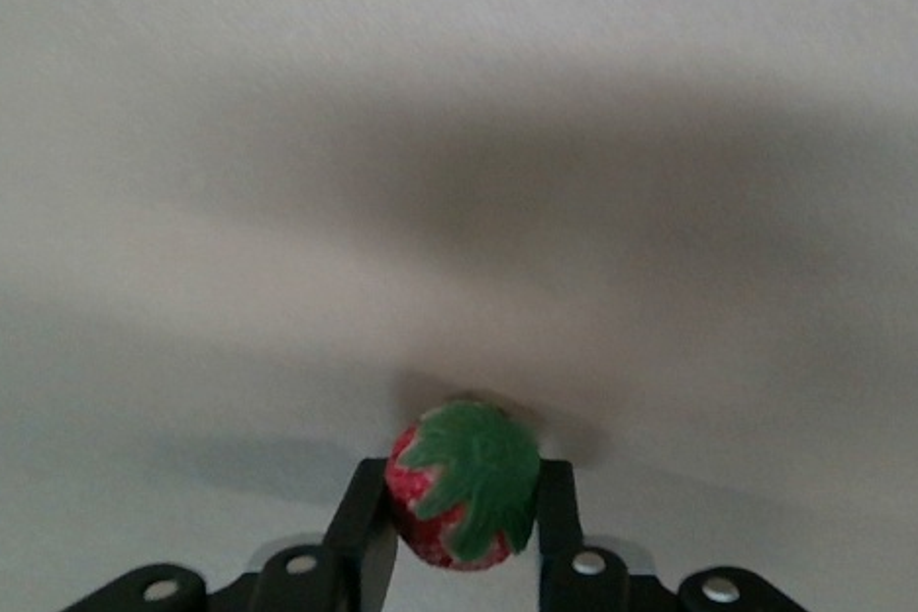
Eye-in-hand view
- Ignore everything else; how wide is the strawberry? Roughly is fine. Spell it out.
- Three centimetres.
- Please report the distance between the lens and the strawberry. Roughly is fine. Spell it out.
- Fourteen centimetres.
